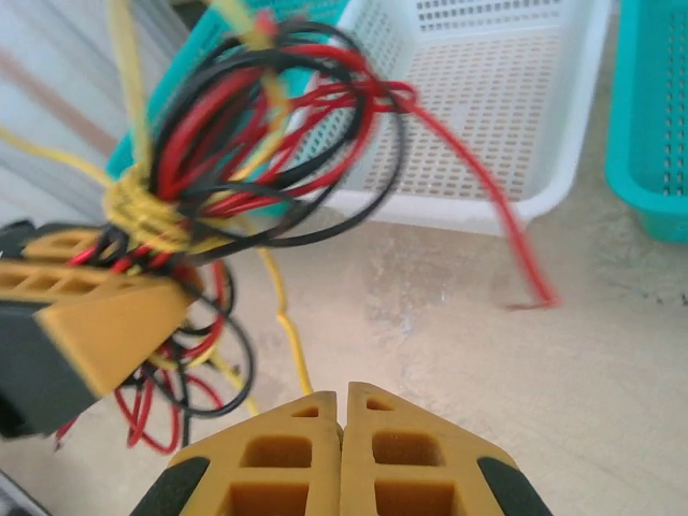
<question>Distance of the spot at pixel (x=25, y=340) from the lens? Report lengths in cm. No need to be exact. Format: JSON</question>
<answer>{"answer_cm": 13}</answer>
<question>Between the spot at pixel (x=267, y=68) and the spot at pixel (x=257, y=95), what's the distance? Report lengths in cm. No need to be exact. Format: JSON</question>
<answer>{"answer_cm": 1}</answer>
<question>closer to camera: the spot at pixel (x=146, y=73) or the spot at pixel (x=257, y=95)? Format: JSON</question>
<answer>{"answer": "spot at pixel (x=257, y=95)"}</answer>
<question>Find the distance between the spot at pixel (x=488, y=328) and the camera. Report lengths in cm. No need to be exact. Format: JSON</question>
<answer>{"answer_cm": 37}</answer>
<question>Estimate the true distance between the spot at pixel (x=563, y=367) and the spot at pixel (x=146, y=73). Report lengths in cm. No need to be exact. Format: JSON</question>
<answer>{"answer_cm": 81}</answer>
